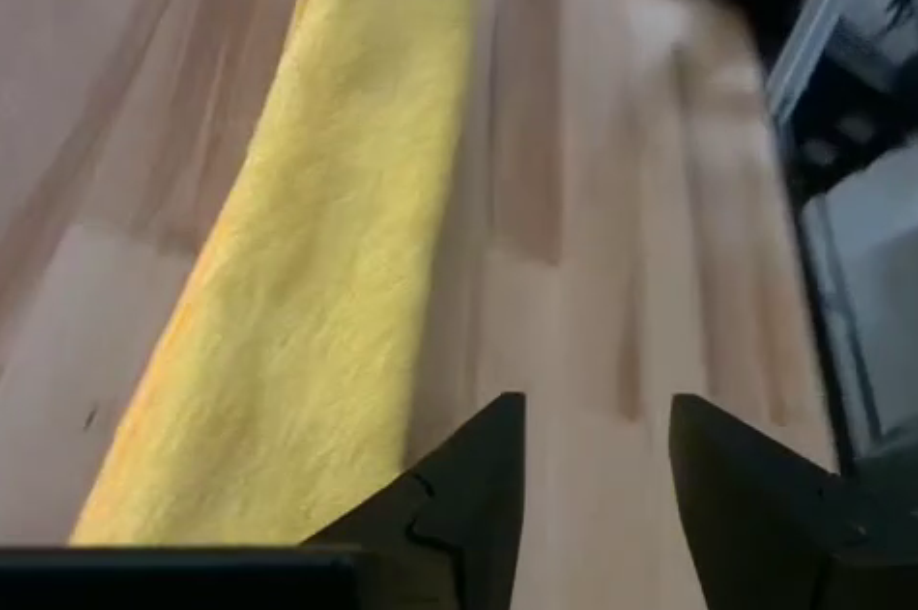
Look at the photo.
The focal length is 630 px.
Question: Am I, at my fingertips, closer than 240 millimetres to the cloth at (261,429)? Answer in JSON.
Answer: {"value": true}

